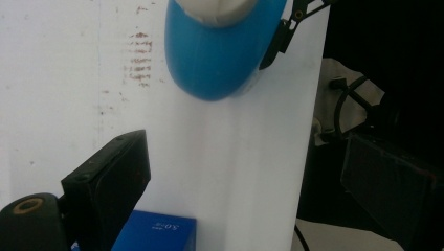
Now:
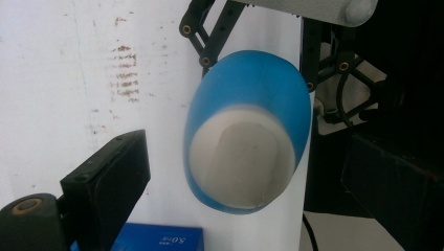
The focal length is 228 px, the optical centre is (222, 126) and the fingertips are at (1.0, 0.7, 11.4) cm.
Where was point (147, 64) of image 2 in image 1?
[161, 51]
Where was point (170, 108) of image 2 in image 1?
[177, 95]
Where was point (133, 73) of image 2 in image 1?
[147, 59]
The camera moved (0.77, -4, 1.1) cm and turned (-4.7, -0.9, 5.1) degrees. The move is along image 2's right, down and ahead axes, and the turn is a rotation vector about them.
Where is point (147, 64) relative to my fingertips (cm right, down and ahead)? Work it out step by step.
In image 1: (161, 51)
Lens distortion: small
With the camera's turn undone = (161, 51) rotated by (4.7, 0.9, -5.1) degrees = (156, 36)
Parallax in y = 36 - 64 = -28 px
Pixels from centre = 36 - 126 = -90 px
Depth = (focal length * move down - pixels from centre * move ahead) / parallax = (228 * (-4) - (-90) * 1.1) / (-28) = (-912 - (-99)) / (-28) = -813 / (-28) = 29.0 cm
Right of the camera = (x - centre x) * depth / focal length = (147 - 222) * 29.0 / 228 = -9.5 cm
Down from the camera = (y - centre y) * depth / focal length = (64 - 126) * 29.0 / 228 = -7.9 cm
Offset = (right, down, depth) - fingertips = (-9.5, -7.9, 29.0) - (1.0, 0.7, 11.4) = (-10.5, -8.6, 17.6) cm
Is that point where the fingertips would close? no
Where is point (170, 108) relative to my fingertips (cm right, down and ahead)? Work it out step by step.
In image 1: (177, 95)
Lens distortion: small
With the camera's turn undone = (177, 95) rotated by (4.7, 0.9, -5.1) degrees = (177, 80)
Parallax in y = 80 - 108 = -28 px
Pixels from centre = 80 - 126 = -46 px
Depth = (focal length * move down - pixels from centre * move ahead) / parallax = (228 * (-4) - (-46) * 1.1) / (-28) = (-912 - (-50.6)) / (-28) = -861.4 / (-28) = 30.8 cm
Right of the camera = (x - centre x) * depth / focal length = (170 - 222) * 30.8 / 228 = -7.0 cm
Down from the camera = (y - centre y) * depth / focal length = (108 - 126) * 30.8 / 228 = -2.4 cm
Offset = (right, down, depth) - fingertips = (-7.0, -2.4, 30.8) - (1.0, 0.7, 11.4) = (-8.0, -3.1, 19.4) cm
Is that point where the fingertips would close? no
